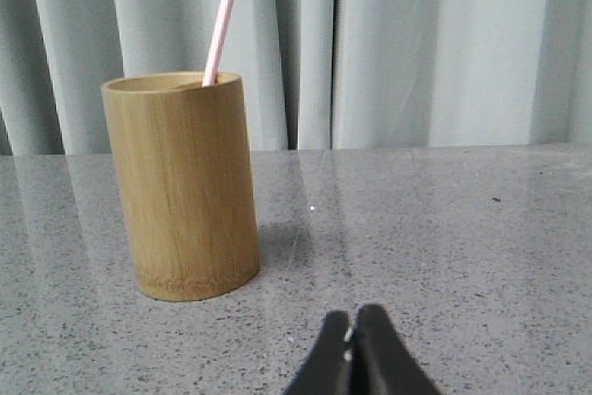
1. Would pulling the yellow-brown bamboo cylinder @ [181, 183] to the left bring it closer to the centre of the photo?
No.
2. Would a small leftward step of the gripper, as seen by the wrist camera, shrink its side-to-side gap to the yellow-brown bamboo cylinder @ [181, 183]?
Yes.
